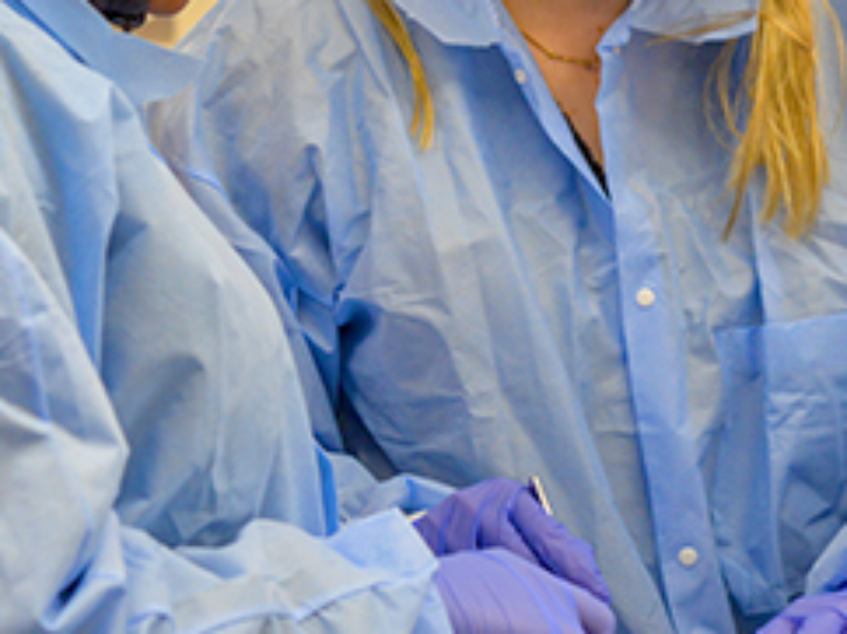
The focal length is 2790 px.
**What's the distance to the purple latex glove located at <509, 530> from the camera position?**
That's 132.7cm.

